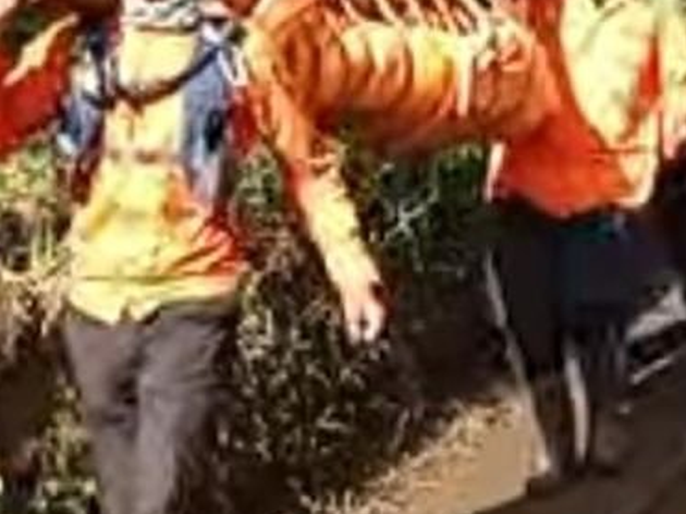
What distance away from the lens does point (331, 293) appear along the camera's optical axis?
9547mm

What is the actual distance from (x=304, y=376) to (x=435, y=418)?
2.77 feet

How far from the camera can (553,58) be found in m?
9.25

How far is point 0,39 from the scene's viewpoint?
22.2 ft

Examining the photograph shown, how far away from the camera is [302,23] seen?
7.69m

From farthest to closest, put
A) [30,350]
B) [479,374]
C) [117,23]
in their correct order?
[479,374] → [30,350] → [117,23]

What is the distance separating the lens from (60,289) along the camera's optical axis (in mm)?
8209

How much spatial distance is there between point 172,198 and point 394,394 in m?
3.25

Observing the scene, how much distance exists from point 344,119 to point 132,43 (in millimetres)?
1582

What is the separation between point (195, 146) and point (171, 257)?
0.25m

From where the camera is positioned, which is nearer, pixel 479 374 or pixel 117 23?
pixel 117 23

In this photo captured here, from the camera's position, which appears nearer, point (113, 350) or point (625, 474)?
point (113, 350)

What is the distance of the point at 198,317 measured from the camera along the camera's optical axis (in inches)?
277

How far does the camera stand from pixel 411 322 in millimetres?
10372

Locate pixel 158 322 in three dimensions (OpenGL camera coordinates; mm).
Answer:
(-406, -144, -7050)

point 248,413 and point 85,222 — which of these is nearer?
point 85,222

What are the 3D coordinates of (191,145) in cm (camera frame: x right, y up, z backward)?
(-33, 24, -698)

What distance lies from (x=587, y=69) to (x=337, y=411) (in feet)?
4.41

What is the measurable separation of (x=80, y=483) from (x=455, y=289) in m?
2.52

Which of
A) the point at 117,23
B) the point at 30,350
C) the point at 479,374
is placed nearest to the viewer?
the point at 117,23

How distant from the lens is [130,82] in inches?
273

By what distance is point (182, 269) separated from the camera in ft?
23.1

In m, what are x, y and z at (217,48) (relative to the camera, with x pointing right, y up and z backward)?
(-0.27, 0.45, -6.96)
